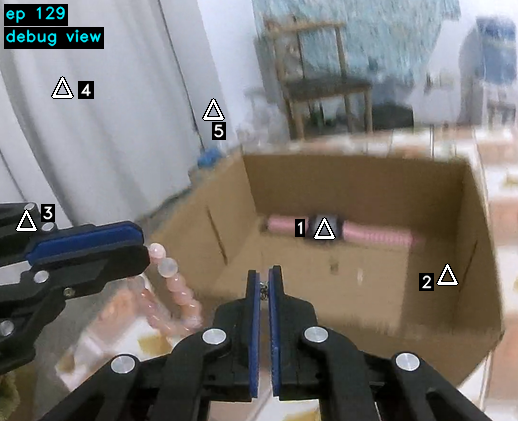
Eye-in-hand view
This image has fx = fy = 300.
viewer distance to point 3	0.122 m
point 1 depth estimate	0.388 m
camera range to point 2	0.292 m
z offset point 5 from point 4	0.738 m
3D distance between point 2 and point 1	0.173 m
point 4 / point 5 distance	0.933 m
